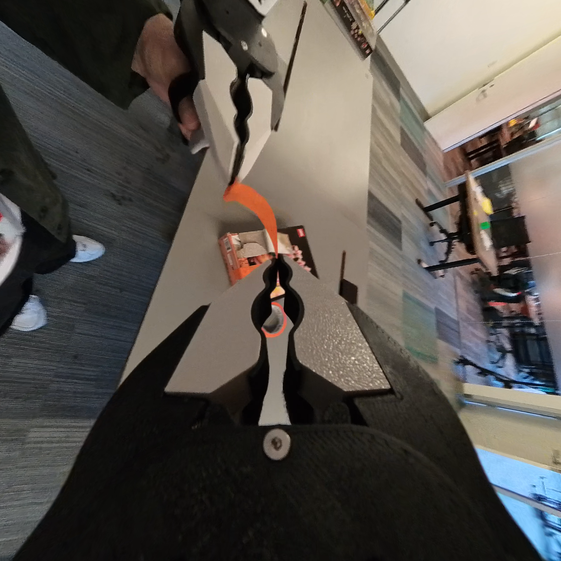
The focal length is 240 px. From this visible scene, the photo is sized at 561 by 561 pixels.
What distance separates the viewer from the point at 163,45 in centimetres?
19.2

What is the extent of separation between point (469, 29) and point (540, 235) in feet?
10.352

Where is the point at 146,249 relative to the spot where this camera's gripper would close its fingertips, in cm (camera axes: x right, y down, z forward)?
(-67.4, -14.1, 103.2)

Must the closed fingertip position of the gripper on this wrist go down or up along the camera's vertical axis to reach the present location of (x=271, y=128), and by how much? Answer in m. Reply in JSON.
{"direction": "up", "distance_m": 0.107}

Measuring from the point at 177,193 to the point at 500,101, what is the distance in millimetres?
5651

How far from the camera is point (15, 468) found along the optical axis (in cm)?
81.5

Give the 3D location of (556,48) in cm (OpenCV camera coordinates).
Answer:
(387.4, -325.8, 330.7)

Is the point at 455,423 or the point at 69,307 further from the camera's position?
the point at 69,307

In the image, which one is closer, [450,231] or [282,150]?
[282,150]

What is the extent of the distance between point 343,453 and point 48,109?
1.643 metres

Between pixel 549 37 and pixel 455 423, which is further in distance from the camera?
pixel 549 37

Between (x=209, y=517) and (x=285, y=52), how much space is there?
4.614 feet

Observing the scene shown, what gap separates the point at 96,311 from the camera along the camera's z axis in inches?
40.29

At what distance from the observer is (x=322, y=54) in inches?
47.06

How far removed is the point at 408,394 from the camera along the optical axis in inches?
2.50

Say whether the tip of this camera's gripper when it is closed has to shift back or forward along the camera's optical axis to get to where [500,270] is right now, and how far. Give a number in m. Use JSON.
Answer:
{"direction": "forward", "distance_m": 4.172}

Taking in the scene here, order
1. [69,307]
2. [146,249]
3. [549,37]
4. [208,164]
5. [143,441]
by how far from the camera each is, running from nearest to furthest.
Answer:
[143,441], [208,164], [69,307], [146,249], [549,37]

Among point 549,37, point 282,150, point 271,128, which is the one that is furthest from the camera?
point 549,37

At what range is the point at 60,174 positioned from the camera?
3.371ft

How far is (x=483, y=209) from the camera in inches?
126.26

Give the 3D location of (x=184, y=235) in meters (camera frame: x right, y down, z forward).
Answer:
(-0.228, -0.108, 0.558)

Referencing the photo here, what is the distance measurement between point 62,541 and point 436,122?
6.124 metres

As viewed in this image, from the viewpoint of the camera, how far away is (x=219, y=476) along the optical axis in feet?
0.149

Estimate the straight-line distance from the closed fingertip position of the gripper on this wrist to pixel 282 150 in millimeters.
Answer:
869

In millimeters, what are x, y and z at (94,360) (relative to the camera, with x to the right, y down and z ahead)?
(-781, 337, 990)

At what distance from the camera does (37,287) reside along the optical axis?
3.028ft

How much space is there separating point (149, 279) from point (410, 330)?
2.763 m
